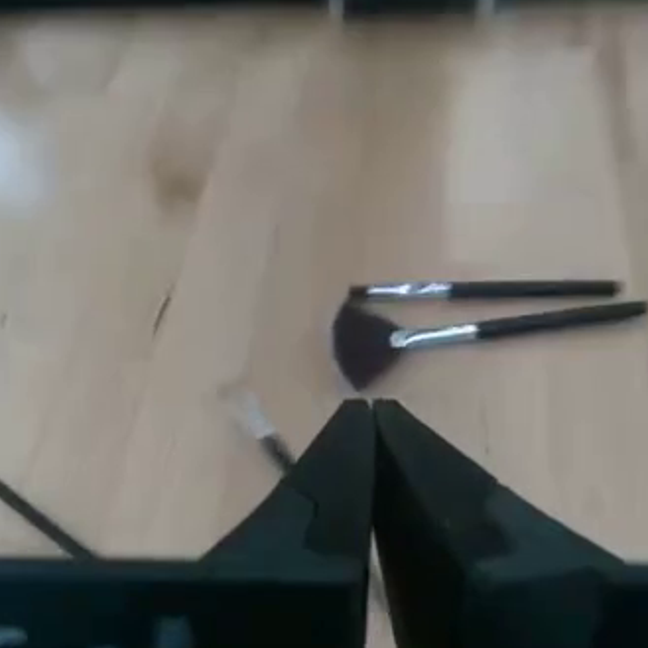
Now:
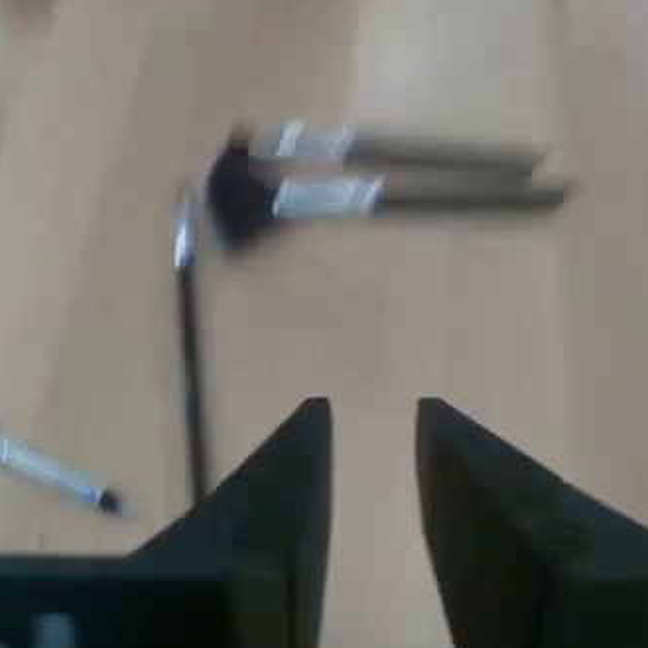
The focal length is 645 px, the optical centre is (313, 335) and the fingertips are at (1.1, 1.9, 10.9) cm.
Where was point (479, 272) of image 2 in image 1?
[577, 387]
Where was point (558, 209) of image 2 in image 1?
[642, 326]
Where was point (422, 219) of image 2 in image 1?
[522, 343]
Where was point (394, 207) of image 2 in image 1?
[496, 336]
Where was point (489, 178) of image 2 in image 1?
[577, 303]
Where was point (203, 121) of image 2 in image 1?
[326, 281]
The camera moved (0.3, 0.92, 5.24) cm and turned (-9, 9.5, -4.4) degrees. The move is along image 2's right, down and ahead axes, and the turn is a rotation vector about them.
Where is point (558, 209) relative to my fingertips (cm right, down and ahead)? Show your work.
Same point in image 1: (642, 326)
Lens distortion: small
Without the rotation = (642, 326) rotated by (9, -9.5, 4.4) degrees = (523, 248)
Disparity in y = 248 - 209 = 39 px
Pixels from centre = 248 - 335 = -87 px
Depth = (focal length * move down - pixels from centre * move ahead) / disparity = (645 * 0.92 - (-87) * 5.24) / 39 = (593.4 - (-455.88)) / 39 = 1049.28 / 39 = 26.9 cm
Right of the camera = (x - centre x) * depth / focal length = (558 - 313) * 26.9 / 645 = 10.2 cm
Down from the camera = (y - centre y) * depth / focal length = (209 - 335) * 26.9 / 645 = -5.3 cm
Offset = (right, down, depth) - fingertips = (10.2, -5.3, 26.9) - (1.1, 1.9, 10.9) = (9.1, -7.2, 16.0) cm
Would closing now pinch that exact spot? no
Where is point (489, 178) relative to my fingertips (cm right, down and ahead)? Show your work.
Same point in image 1: (577, 303)
Lens distortion: small
Without the rotation = (577, 303) rotated by (9, -9.5, 4.4) degrees = (468, 220)
Disparity in y = 220 - 178 = 42 px
Pixels from centre = 220 - 335 = -115 px
Depth = (focal length * move down - pixels from centre * move ahead) / disparity = (645 * 0.92 - (-115) * 5.24) / 42 = (593.4 - (-602.6)) / 42 = 1196 / 42 = 28.5 cm
Right of the camera = (x - centre x) * depth / focal length = (489 - 313) * 28.5 / 645 = 7.8 cm
Down from the camera = (y - centre y) * depth / focal length = (178 - 335) * 28.5 / 645 = -6.9 cm
Offset = (right, down, depth) - fingertips = (7.8, -6.9, 28.5) - (1.1, 1.9, 10.9) = (6.7, -8.8, 17.6) cm
Would closing now pinch that exact spot? no
